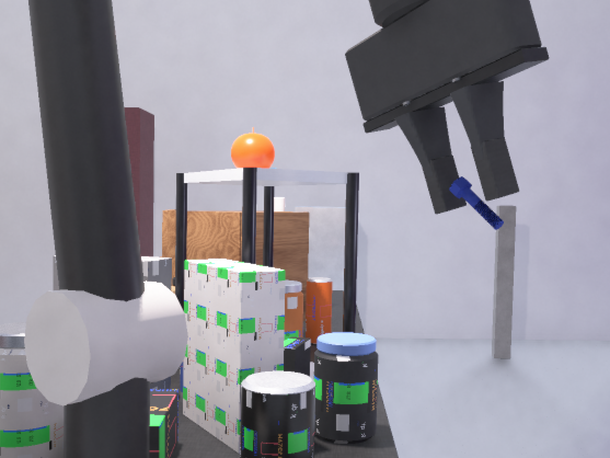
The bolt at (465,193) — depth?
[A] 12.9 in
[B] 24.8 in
[A]
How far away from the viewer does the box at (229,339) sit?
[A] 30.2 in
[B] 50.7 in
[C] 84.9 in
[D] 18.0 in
[A]
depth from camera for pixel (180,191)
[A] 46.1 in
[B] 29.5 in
[A]
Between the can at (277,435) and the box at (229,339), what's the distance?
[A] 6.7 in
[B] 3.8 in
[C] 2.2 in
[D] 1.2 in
[A]
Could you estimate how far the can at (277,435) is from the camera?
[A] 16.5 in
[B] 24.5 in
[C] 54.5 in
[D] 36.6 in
[B]
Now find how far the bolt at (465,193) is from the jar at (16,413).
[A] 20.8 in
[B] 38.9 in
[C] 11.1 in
[A]
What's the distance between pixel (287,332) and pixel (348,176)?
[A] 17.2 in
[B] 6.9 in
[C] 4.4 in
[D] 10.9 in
[D]
